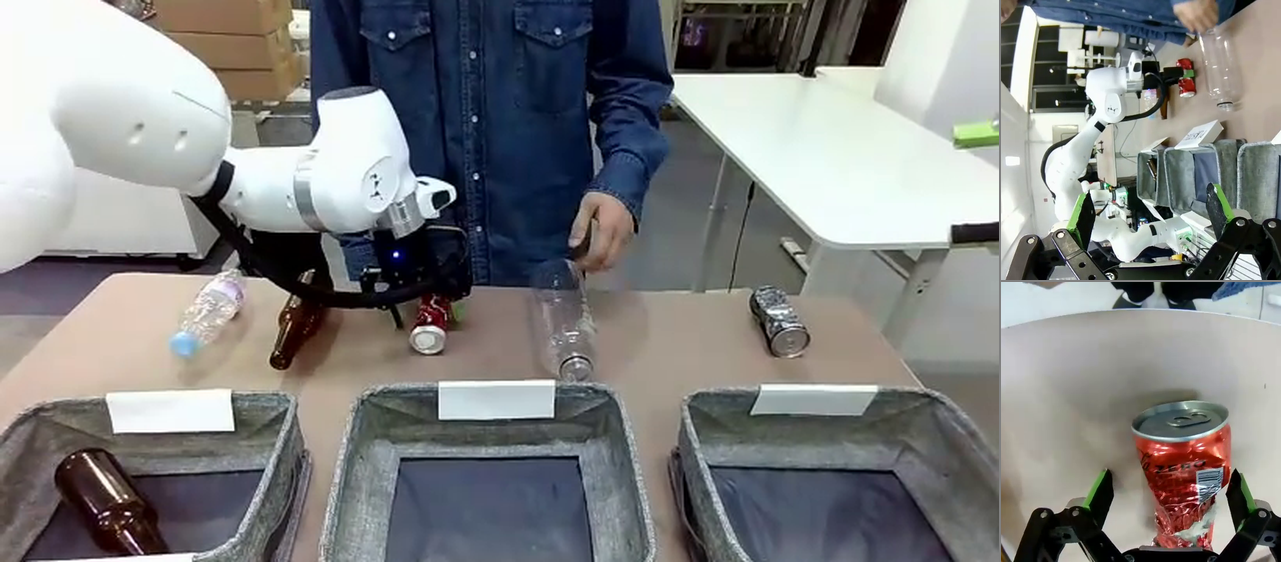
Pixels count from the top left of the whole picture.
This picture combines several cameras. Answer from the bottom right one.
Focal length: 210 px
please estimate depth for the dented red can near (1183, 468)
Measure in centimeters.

10.6 centimeters.

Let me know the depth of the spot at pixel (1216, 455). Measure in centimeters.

10.6 centimeters.

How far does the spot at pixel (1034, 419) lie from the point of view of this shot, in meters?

0.126 meters.

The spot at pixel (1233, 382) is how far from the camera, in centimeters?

15.8 centimeters.

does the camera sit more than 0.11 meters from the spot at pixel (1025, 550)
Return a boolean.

False

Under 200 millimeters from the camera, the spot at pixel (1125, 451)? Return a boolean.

True

